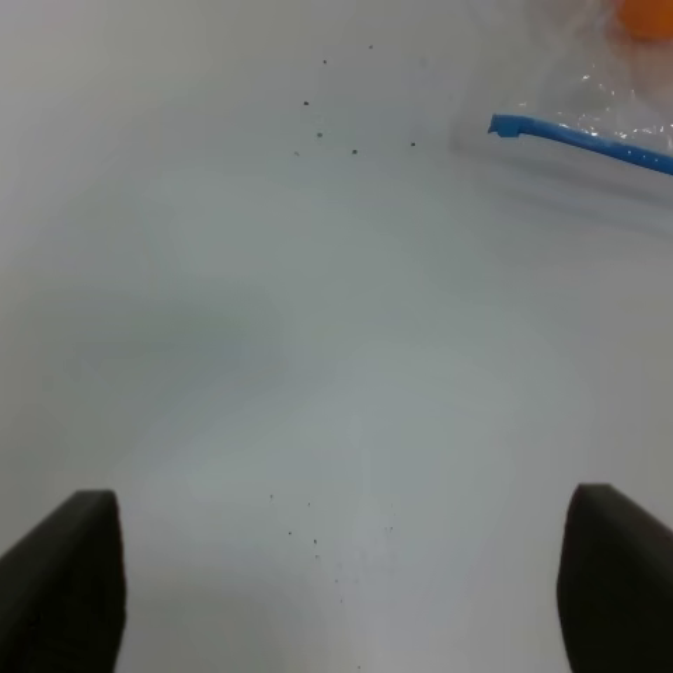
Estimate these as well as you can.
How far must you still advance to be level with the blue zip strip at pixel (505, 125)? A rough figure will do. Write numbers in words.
thirty-nine centimetres
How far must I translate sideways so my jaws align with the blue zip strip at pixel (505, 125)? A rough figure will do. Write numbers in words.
ten centimetres to the right
